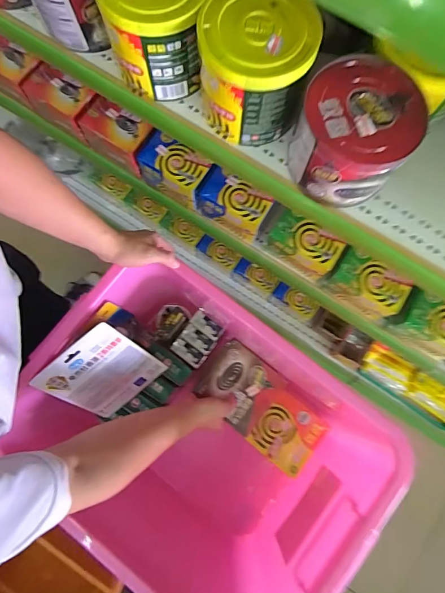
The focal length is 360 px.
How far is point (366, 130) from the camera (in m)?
0.388
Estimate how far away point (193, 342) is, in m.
0.708
